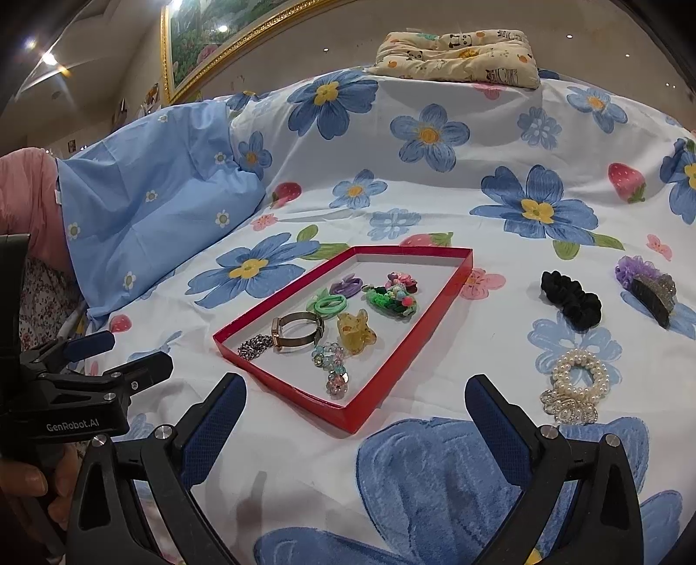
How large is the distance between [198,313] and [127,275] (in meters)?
0.334

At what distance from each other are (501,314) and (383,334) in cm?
13.1

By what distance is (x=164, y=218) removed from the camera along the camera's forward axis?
0.582 meters

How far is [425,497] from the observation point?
0.114 metres

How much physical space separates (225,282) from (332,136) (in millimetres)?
457

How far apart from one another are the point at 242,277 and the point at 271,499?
43.3 cm

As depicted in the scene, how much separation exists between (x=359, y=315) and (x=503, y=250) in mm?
256

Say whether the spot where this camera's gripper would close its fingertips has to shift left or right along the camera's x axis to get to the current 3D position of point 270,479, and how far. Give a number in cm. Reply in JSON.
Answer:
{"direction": "left", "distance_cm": 5.2}

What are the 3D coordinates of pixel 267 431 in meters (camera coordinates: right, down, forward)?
(-0.061, 0.095, 0.168)

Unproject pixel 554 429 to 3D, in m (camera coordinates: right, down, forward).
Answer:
(0.066, 0.043, 0.062)

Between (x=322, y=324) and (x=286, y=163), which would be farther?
(x=286, y=163)

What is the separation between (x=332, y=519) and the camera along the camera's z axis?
108 mm

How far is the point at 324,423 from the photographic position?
0.178m

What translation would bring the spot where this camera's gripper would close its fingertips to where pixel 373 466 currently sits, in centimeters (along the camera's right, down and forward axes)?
(1.0, 6.1, 0.4)

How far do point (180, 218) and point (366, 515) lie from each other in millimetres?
766

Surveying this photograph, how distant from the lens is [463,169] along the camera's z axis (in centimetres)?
51.9

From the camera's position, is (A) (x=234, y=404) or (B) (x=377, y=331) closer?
(A) (x=234, y=404)

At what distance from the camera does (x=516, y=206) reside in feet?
1.533

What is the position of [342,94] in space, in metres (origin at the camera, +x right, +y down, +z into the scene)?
(-0.028, -0.523, 0.543)

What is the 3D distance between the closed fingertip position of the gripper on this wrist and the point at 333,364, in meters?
0.115

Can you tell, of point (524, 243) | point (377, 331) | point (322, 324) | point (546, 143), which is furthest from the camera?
point (546, 143)

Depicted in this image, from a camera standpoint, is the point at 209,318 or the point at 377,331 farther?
the point at 209,318

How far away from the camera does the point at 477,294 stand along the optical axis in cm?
29.5

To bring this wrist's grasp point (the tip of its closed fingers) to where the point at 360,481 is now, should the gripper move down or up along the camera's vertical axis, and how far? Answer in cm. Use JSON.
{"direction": "down", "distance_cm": 6.7}

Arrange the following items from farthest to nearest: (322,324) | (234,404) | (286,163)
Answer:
1. (286,163)
2. (322,324)
3. (234,404)

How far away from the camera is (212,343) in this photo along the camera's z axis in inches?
12.17

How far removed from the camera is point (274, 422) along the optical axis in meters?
0.177
